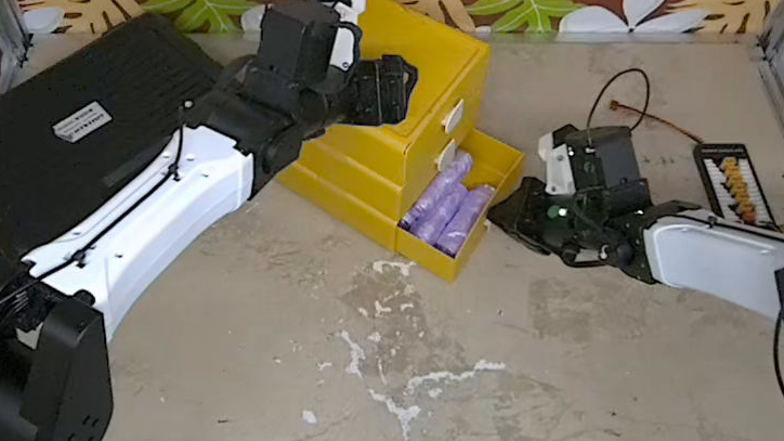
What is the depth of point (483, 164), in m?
1.034
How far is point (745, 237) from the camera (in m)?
0.614
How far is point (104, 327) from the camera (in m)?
0.460
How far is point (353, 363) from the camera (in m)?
0.912
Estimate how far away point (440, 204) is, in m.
0.981
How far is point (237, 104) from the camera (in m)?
0.657
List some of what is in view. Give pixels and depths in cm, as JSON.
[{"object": "black parallel charging board", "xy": [740, 196], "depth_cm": 103.9}, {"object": "black tool case", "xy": [37, 145], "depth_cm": 100.7}, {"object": "red black cable", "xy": [615, 105], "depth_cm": 114.9}]
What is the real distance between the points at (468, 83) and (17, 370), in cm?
55.1
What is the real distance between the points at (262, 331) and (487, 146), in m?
0.367
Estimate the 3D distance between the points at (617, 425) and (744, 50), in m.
0.662
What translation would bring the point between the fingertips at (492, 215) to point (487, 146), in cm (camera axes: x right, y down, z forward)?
0.5, -8.1, 6.0
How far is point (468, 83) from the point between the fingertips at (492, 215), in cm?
18.4
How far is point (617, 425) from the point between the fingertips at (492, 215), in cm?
26.9
